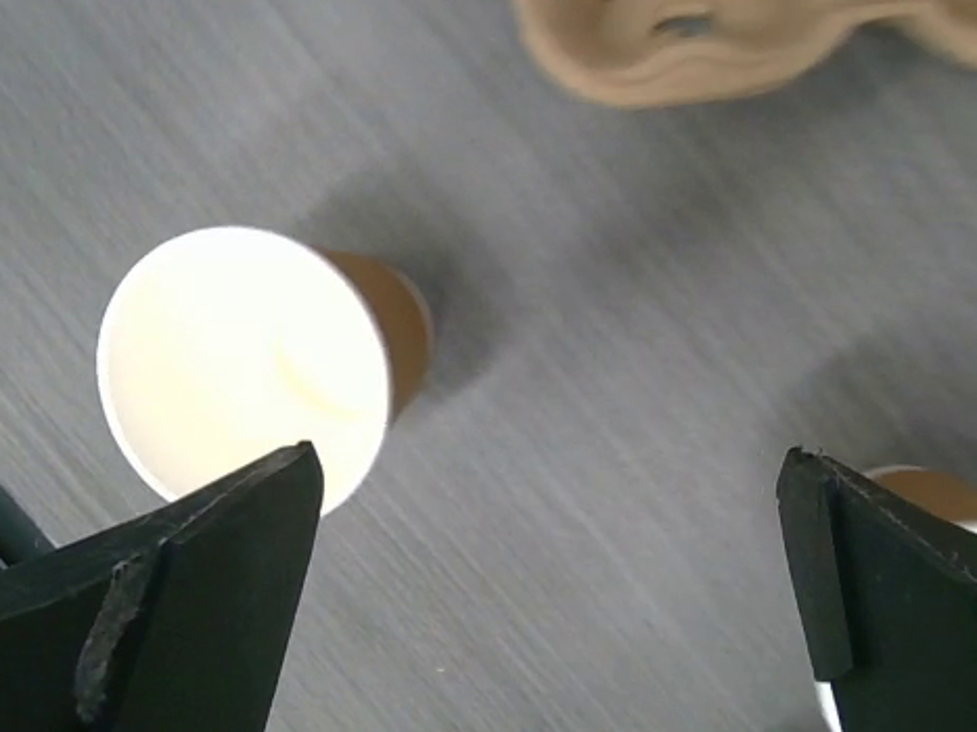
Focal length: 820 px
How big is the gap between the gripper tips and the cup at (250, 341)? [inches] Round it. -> 6
